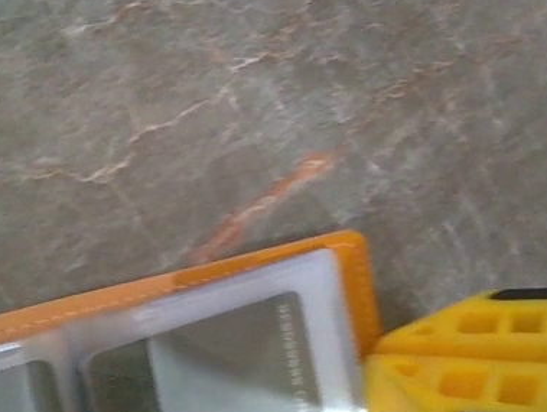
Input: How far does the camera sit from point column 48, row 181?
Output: The scene depth at point column 48, row 181 is 12 centimetres.
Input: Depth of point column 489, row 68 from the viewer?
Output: The z-distance from the camera to point column 489, row 68 is 21 centimetres.
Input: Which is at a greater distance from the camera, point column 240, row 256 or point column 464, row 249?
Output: Of point column 240, row 256 and point column 464, row 249, the one sitting further away is point column 464, row 249.
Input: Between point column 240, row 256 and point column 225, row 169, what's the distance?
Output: The distance separating point column 240, row 256 and point column 225, row 169 is roughly 2 centimetres.
